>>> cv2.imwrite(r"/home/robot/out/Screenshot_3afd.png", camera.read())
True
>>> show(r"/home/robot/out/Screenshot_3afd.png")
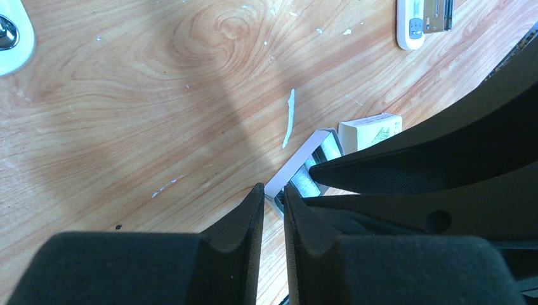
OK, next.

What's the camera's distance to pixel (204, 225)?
13.9 centimetres or so.

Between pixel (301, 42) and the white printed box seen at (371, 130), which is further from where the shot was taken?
Farther: the white printed box seen at (371, 130)

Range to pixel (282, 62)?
Looks like 14.9 centimetres.

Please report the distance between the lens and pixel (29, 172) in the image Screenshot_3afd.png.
Estimated at 9.3 centimetres.

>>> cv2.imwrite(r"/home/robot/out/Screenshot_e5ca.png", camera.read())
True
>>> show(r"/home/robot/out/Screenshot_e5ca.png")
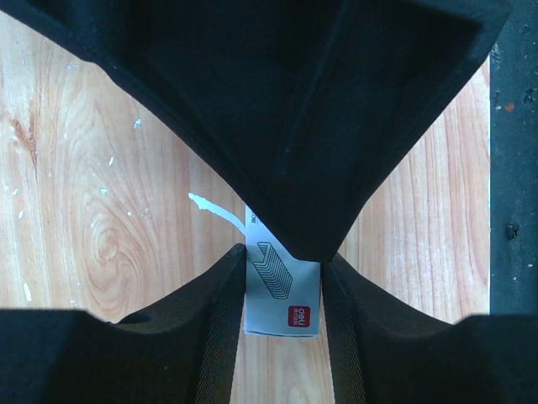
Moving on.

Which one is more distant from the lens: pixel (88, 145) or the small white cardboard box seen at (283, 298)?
Pixel (88, 145).

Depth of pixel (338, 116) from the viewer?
Depth: 7.7 centimetres.

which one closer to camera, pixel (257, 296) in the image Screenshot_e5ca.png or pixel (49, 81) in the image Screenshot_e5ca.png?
Pixel (257, 296) in the image Screenshot_e5ca.png is in front.

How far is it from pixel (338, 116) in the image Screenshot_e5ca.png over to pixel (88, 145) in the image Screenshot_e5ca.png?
Looks like 13.3 centimetres.

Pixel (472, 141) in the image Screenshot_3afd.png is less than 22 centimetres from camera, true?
Yes.

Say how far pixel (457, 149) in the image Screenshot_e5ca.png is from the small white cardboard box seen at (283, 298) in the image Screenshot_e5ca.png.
Looks like 8.9 centimetres.

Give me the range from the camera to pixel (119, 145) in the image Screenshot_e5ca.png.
It's roughly 16.5 centimetres from the lens.

